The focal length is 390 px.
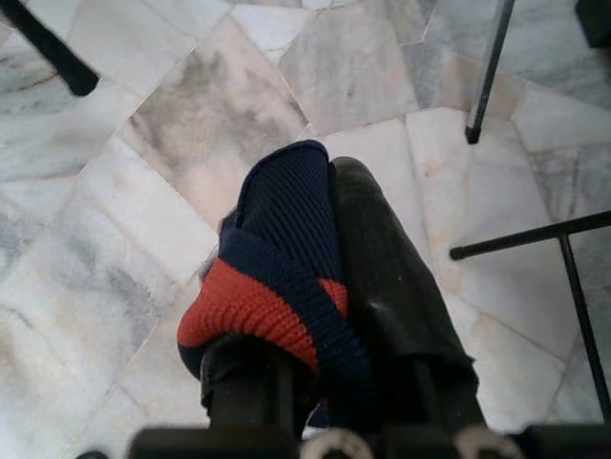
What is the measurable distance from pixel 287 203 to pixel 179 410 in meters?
0.672

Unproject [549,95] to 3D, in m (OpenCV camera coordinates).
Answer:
(0.545, -0.288, 0.859)

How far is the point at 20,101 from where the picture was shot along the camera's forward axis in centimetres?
79.8

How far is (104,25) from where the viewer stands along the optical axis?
86.4 centimetres

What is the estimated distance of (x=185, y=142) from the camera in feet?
2.557

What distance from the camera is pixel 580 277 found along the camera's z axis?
2.399 feet

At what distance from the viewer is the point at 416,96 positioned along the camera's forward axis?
0.835m

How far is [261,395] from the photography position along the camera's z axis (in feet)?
0.235

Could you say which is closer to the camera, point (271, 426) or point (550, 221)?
point (271, 426)

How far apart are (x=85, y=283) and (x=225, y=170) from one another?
326mm

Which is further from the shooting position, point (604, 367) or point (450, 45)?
point (450, 45)

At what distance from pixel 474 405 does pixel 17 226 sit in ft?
2.809

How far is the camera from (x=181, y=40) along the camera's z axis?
85.8cm

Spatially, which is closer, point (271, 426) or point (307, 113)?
point (271, 426)

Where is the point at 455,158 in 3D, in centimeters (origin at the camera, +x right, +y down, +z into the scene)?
(31.0, -13.6, 79.6)

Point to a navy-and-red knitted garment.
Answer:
[277,277]

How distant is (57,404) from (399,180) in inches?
28.42

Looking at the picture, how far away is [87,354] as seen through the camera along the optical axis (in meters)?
0.651
